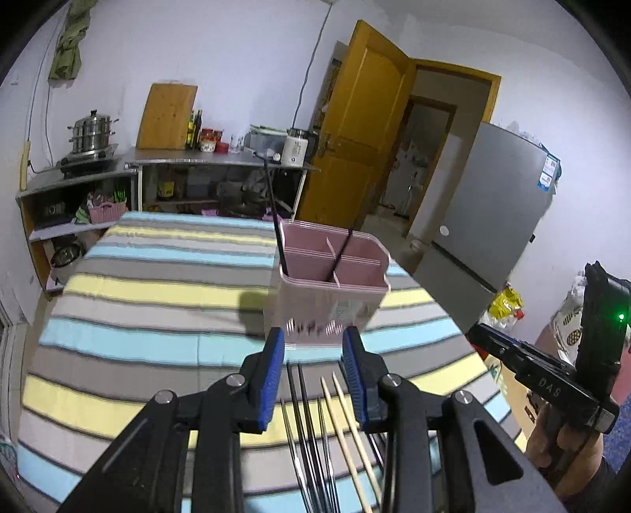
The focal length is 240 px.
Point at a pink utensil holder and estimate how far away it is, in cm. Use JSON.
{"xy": [312, 309], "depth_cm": 29.3}
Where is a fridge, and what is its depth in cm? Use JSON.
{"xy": [504, 191], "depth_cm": 85.1}
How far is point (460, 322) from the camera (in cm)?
114.3
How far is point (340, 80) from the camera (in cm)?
126.0
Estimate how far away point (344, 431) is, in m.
0.234
